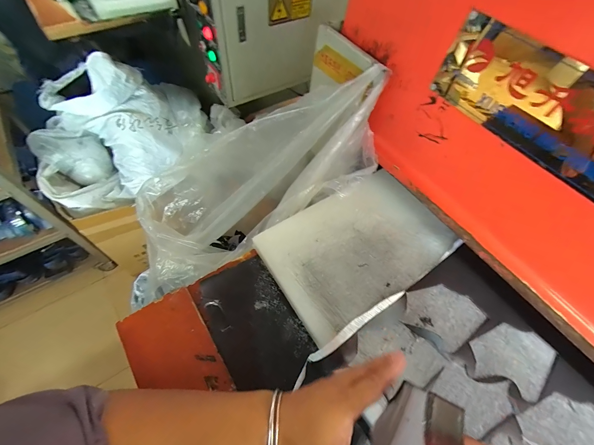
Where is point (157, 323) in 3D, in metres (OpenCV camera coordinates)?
(-0.213, 0.155, 0.400)

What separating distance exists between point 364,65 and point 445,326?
45.5cm

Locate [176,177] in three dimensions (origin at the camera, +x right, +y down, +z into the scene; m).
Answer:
(-0.273, -0.103, 0.593)

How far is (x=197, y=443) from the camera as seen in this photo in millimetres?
251

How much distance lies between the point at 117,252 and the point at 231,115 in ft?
2.610

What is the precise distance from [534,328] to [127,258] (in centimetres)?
147.3

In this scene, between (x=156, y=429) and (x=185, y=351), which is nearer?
(x=156, y=429)

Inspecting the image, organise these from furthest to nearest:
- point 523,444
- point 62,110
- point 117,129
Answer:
1. point 117,129
2. point 62,110
3. point 523,444

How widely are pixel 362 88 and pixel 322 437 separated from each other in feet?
1.587

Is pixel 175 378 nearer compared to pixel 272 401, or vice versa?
pixel 272 401

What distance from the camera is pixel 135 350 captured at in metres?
0.376

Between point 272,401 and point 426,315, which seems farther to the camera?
point 426,315

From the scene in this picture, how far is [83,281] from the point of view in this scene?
1.260 m

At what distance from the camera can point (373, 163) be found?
0.496 metres

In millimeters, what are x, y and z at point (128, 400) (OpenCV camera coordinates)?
(-175, 184, 270)

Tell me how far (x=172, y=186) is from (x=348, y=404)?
21.75 inches

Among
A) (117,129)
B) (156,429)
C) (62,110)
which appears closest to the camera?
(156,429)

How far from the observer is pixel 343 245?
48.3cm

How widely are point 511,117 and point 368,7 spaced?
28.1 cm

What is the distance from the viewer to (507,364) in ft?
1.329

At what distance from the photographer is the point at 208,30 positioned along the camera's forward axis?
28.66 inches

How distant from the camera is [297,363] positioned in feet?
1.347

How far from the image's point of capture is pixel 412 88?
0.431 meters
